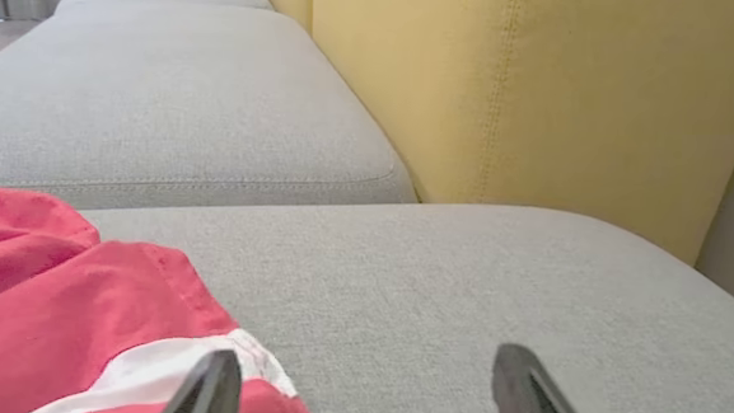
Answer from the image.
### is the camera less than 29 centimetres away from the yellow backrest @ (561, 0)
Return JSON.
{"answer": false}

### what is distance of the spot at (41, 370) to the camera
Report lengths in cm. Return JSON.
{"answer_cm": 20.4}

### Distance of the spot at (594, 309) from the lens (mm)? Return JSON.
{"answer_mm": 350}

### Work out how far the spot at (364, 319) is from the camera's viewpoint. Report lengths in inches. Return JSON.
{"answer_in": 12.3}

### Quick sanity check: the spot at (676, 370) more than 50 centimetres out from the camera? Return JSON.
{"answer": false}

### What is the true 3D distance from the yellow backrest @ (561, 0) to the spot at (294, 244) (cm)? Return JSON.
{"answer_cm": 33.7}

